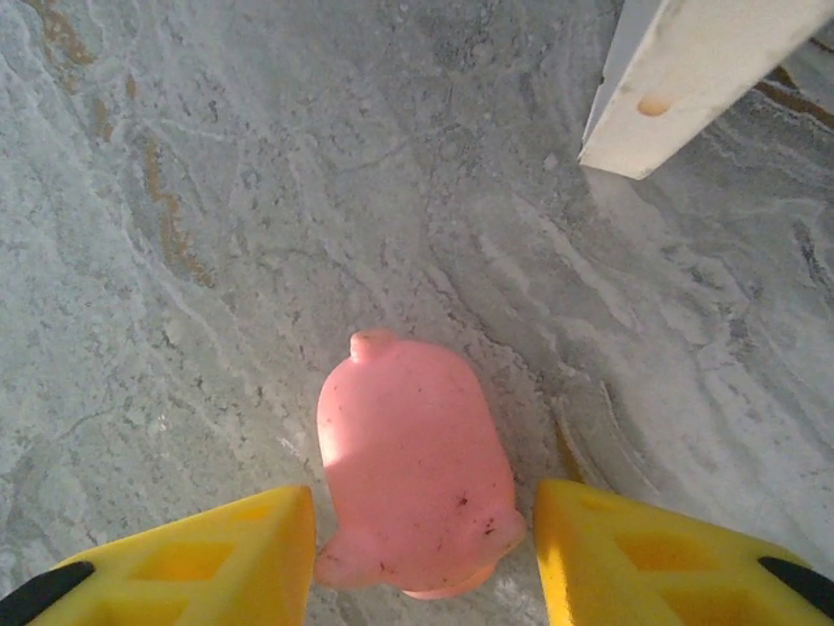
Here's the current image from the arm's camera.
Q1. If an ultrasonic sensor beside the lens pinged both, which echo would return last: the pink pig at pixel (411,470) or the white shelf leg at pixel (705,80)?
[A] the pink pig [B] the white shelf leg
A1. A

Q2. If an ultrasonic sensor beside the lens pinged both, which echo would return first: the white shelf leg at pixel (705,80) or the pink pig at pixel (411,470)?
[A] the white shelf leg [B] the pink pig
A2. A

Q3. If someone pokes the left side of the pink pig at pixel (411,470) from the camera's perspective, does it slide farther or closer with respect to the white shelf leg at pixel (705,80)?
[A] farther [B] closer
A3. B

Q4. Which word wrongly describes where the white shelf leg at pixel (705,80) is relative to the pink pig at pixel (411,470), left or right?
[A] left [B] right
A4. A

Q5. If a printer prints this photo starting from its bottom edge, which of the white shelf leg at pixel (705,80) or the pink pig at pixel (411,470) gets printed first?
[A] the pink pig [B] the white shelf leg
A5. A

